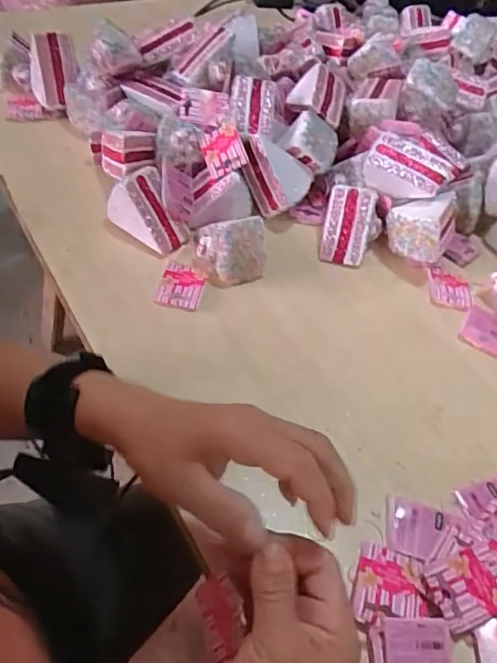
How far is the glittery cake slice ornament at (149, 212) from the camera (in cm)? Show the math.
Edge pixels: (126, 176), (166, 256)
Actual size ≈ 9.3 cm
Size in the image = √((166 − 126)² + (256 − 176)²) = 89 px
Focal length ≈ 530 px
Distance from the camera = focal length × actual size / size in the image = 530 × 9.3 / 89 = 55.4 cm
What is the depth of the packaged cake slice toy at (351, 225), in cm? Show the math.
Edge pixels: (356, 187), (338, 265)
Actual size ≈ 9.2 cm
Size in the image = √((356 − 338)² + (265 − 187)²) = 80 px
Distance from the camera = focal length × actual size / size in the image = 530 × 9.2 / 80 = 61.0 cm
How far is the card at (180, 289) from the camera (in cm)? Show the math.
Edge pixels: (185, 265), (171, 308)
Actual size ≈ 4.6 cm
Size in the image = √((185 − 171)² + (308 − 265)²) = 45 px
Distance from the camera = focal length × actual size / size in the image = 530 × 4.6 / 45 = 54.2 cm
